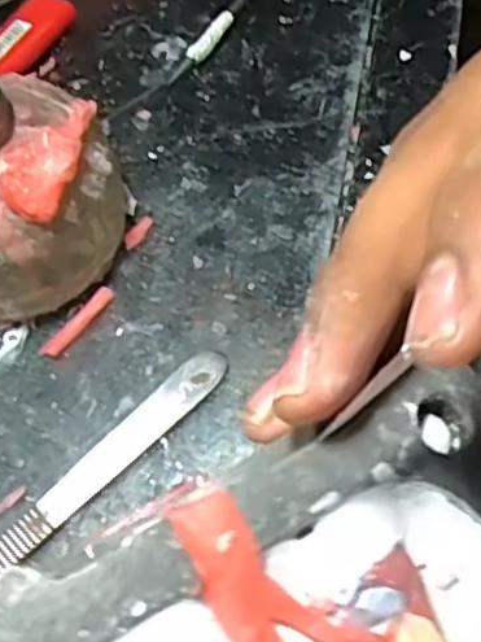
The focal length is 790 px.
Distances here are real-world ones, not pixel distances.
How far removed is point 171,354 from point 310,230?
65mm

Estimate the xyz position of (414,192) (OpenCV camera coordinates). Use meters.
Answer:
(0.031, -0.023, 0.138)

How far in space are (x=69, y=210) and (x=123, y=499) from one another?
0.284 ft

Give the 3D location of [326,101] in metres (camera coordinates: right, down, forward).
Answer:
(0.033, -0.084, 0.297)

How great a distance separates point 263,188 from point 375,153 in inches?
1.72

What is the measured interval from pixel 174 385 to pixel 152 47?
0.503 ft

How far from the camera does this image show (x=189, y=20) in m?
0.326

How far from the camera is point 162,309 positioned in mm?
261

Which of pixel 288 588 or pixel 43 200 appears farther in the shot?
pixel 43 200

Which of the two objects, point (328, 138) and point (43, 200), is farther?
point (328, 138)

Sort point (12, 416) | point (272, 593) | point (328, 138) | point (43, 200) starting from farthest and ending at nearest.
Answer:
point (328, 138), point (12, 416), point (43, 200), point (272, 593)

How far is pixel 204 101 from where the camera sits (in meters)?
0.303

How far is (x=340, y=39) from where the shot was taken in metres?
0.312

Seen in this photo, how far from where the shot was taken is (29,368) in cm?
25.4

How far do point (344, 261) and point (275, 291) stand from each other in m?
0.123

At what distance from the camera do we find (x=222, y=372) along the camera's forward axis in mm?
246

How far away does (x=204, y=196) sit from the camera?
0.281m

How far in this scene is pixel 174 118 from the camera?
0.301 metres

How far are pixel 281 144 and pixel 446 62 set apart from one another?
0.252 ft

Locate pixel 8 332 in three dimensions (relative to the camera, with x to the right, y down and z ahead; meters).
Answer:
(-0.076, 0.004, 0.260)

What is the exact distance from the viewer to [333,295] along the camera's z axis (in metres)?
0.134

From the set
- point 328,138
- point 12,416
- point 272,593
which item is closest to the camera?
point 272,593

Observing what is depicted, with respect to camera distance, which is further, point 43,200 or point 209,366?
point 209,366
